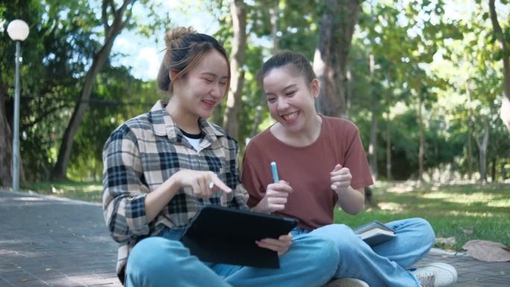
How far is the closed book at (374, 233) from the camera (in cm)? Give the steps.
Edges: (353, 230), (395, 236)
Actual span ≈ 22.7 cm
Span in pixels = sqrt((395 - 353)^2 + (236 - 230)^2) = 42 px
Focal length ≈ 650 px
Depth = focal length * actual span / span in pixels = 650 * 22.7 / 42 = 351.3 cm
